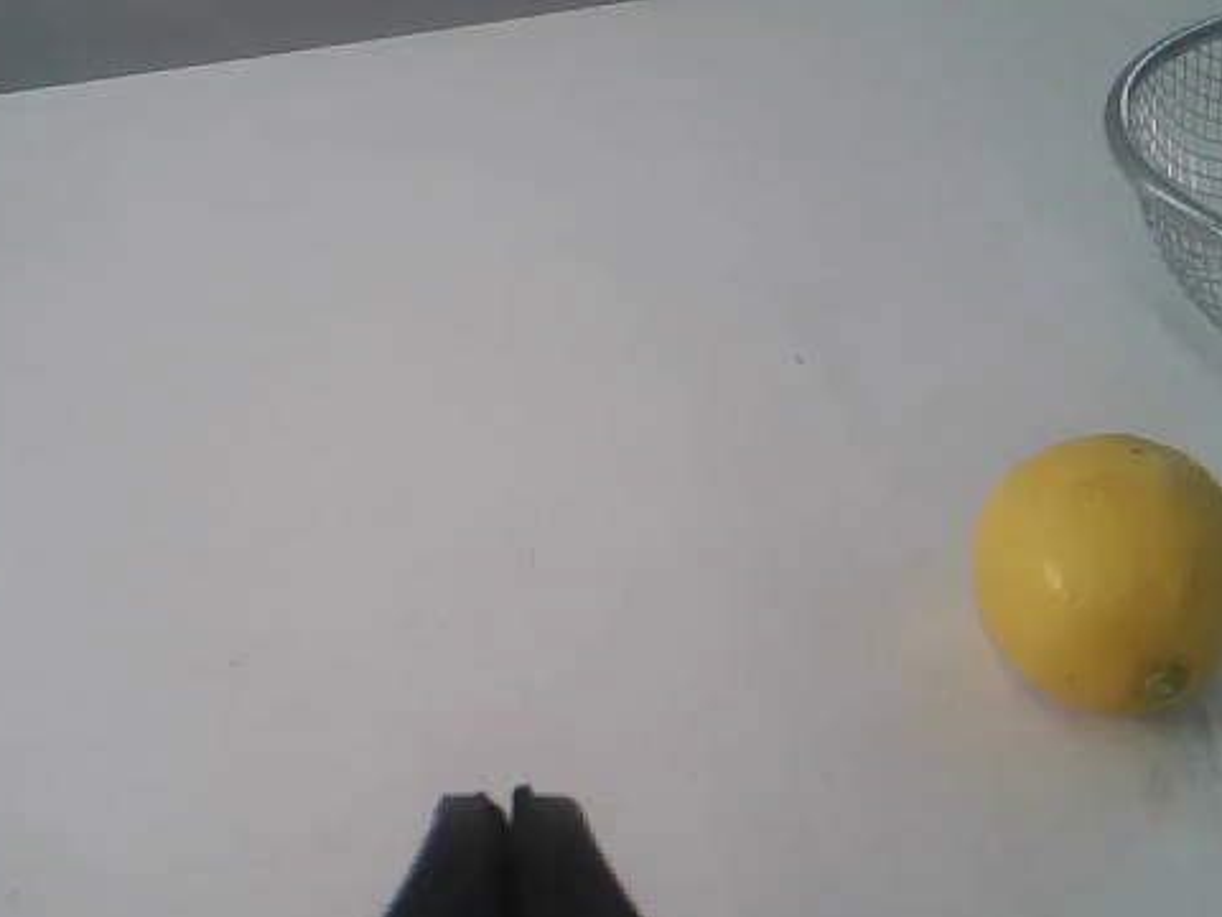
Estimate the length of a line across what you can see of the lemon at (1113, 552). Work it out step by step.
True size ≈ 5.9 cm
Edges: (1113, 436), (1113, 711)
Apparent size = 711 - 436 = 275 px
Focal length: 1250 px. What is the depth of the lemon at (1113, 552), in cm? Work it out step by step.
Depth = focal length * true size / apparent size = 1250 * 5.9 / 275 = 26.8 cm
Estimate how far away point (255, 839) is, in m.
0.276
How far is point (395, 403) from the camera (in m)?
0.402
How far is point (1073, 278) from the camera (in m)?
0.420
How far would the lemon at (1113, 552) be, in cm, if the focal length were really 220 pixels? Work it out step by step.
Depth = focal length * true size / apparent size = 220 * 5.9 / 275 = 4.7 cm
